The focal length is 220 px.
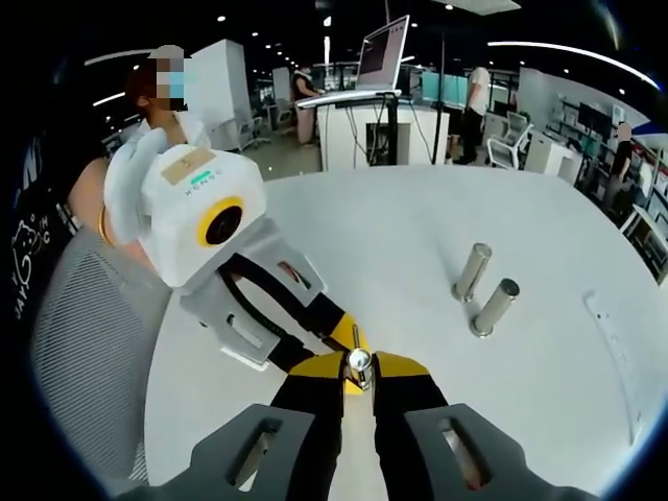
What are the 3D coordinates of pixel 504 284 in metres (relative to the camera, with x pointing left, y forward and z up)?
(-0.123, 0.142, -0.023)

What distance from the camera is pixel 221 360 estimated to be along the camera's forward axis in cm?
16.8

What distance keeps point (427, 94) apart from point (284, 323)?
1.813 m

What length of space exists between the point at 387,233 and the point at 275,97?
529.5cm

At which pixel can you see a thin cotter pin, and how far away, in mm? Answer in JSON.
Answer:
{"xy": [356, 339], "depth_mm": 137}

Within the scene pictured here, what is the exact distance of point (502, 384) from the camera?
135 millimetres

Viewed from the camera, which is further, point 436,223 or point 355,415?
point 436,223

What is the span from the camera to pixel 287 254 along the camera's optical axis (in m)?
0.144

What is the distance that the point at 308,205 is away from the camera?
361 millimetres

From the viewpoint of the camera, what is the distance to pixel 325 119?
156.5 centimetres

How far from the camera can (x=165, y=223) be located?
61mm

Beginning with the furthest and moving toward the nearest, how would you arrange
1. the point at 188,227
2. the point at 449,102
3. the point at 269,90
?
the point at 269,90 > the point at 449,102 > the point at 188,227

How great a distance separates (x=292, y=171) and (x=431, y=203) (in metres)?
2.359

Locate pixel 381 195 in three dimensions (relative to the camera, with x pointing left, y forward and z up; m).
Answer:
(-0.058, 0.372, 0.103)

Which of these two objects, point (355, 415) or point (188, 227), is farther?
point (355, 415)

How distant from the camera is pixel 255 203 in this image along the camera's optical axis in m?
0.099

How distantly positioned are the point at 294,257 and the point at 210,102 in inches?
160.00

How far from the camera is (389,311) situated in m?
0.206
